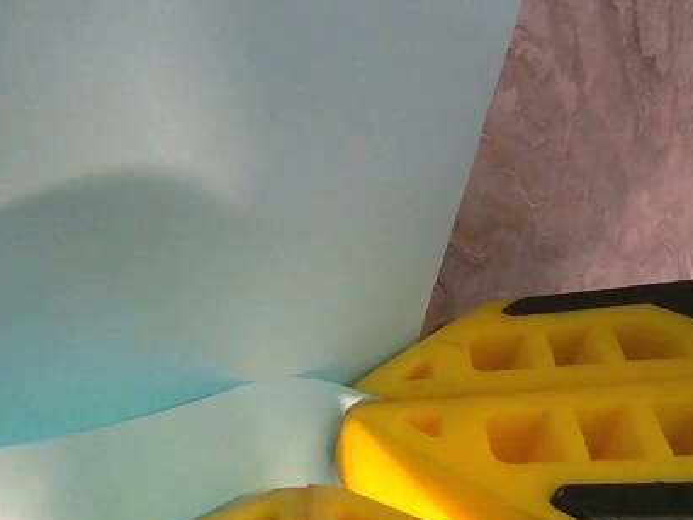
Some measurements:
1. How far is the spot at pixel (323, 50) from me, looking through this camera? I need it in cm. No need to be exact. Number only.
10
2. Distance of the spot at pixel (118, 237) from the lens? I need it in cm. No need to be exact. Number only.
8
3. Guess how far the spot at pixel (444, 459) is from the lens. I need it in cm. No need to be exact. Number only.
10
